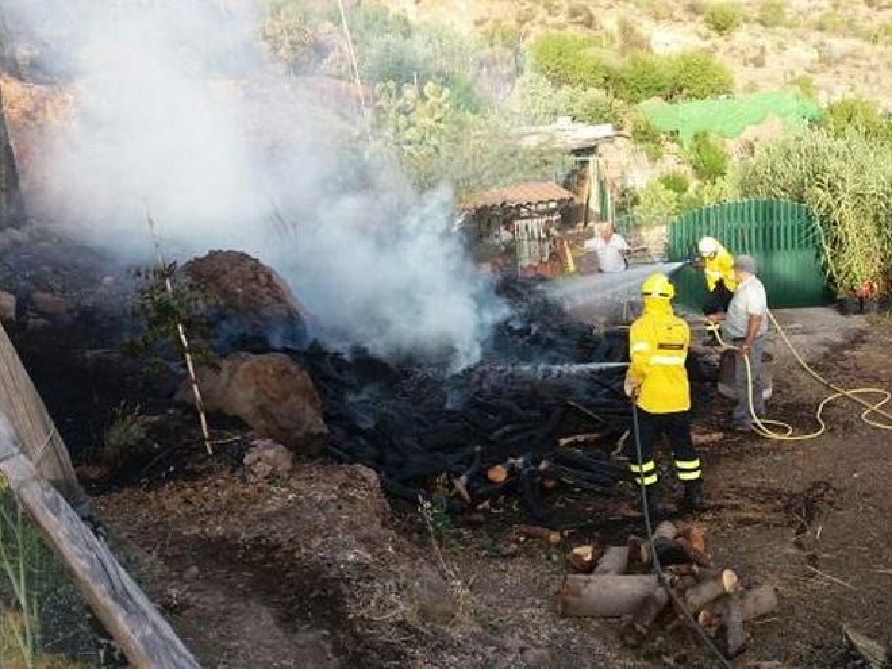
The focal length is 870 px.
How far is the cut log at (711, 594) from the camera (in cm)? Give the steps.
Endpoints: (684, 604), (736, 574)
Real size: about 31.8 cm
Size in pixels = sqrt((736 - 684)^2 + (604 - 574)^2) = 60 px
Depth = focal length * real size / size in pixels = 870 * 31.8 / 60 = 461.1 cm
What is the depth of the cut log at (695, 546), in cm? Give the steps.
Endpoints: (693, 523), (700, 565)
Real size: about 25.2 cm
Size in pixels = sqrt((700 - 693)^2 + (565 - 523)^2) = 43 px
Depth = focal length * real size / size in pixels = 870 * 25.2 / 43 = 509.9 cm
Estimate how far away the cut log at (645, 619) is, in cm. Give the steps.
Endpoints: (664, 587), (626, 644)
Real size: about 35.9 cm
Size in pixels = sqrt((664 - 626)^2 + (644 - 587)^2) = 69 px
Depth = focal length * real size / size in pixels = 870 * 35.9 / 69 = 452.7 cm
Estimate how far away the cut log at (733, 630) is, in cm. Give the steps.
Endpoints: (732, 596), (735, 656)
Real size: about 30.1 cm
Size in pixels = sqrt((735 - 732)^2 + (656 - 596)^2) = 60 px
Depth = focal length * real size / size in pixels = 870 * 30.1 / 60 = 436.4 cm
